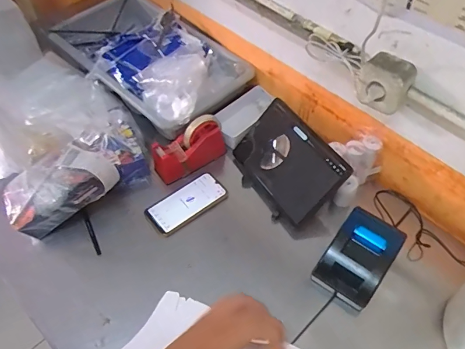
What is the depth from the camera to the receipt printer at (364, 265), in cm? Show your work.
Edges: (383, 221), (336, 297)
Physical span parallel to the image plane ≈ 16.8 cm
Span in pixels = √((383 - 336)² + (297 - 221)²) = 89 px
Focal length ≈ 380 px
Distance = focal length × physical span / span in pixels = 380 × 16.8 / 89 = 71.7 cm
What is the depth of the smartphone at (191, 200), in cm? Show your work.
Edges: (153, 224), (219, 182)
Physical span parallel to the image plane ≈ 16.9 cm
Span in pixels = √((219 - 153)² + (224 - 182)²) = 78 px
Distance = focal length × physical span / span in pixels = 380 × 16.9 / 78 = 82.3 cm
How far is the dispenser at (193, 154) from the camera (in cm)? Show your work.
Edges: (154, 168), (221, 130)
Physical span parallel to the image plane ≈ 17.3 cm
Span in pixels = √((221 - 154)² + (168 - 130)²) = 77 px
Distance = focal length × physical span / span in pixels = 380 × 17.3 / 77 = 85.4 cm
